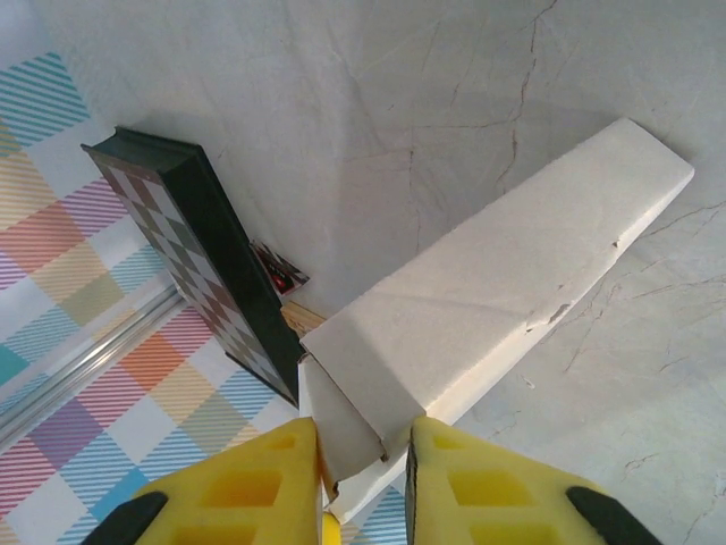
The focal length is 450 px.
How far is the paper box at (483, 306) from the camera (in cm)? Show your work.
Actual size ≈ 3.8 cm
Edge pixels: (429, 248), (527, 352)
Apparent size = √((527 − 429)² + (352 − 248)²) = 143 px
Depth = focal length × actual size / apparent size = 450 × 3.8 / 143 = 12.0 cm
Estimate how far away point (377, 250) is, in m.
0.292
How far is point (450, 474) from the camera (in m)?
0.069
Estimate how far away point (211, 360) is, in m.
0.856
